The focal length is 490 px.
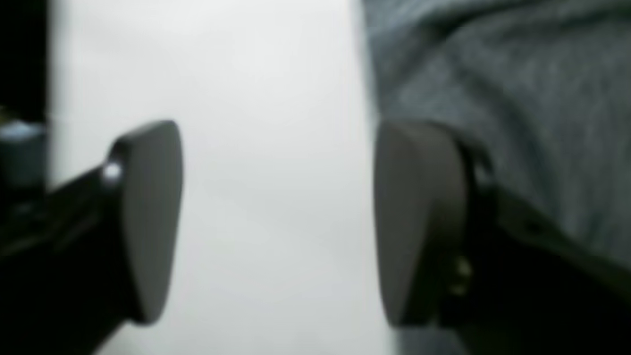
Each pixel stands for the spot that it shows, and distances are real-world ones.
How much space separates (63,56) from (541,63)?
0.306m

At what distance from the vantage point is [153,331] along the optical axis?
0.863 feet

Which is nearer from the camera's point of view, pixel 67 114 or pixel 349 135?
pixel 349 135

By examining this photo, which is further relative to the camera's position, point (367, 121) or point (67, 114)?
point (67, 114)

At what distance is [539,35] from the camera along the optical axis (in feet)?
0.644

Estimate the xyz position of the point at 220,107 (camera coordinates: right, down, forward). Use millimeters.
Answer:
(-54, -39, 270)

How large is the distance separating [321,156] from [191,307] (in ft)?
0.350

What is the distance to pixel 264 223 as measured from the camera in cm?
24.5

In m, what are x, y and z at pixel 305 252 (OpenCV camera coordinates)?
(-0.005, 0.036, 0.232)

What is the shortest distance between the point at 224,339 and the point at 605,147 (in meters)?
0.187

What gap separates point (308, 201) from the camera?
0.236 m

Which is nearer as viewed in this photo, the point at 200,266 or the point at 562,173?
the point at 562,173

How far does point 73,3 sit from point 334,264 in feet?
0.893

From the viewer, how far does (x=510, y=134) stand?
19.5 cm

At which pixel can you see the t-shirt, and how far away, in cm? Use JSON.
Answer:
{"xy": [597, 80], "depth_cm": 18.4}

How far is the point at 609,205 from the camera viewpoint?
17.6 centimetres

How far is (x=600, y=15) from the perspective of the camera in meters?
0.188

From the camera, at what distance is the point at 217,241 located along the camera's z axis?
25.6 centimetres
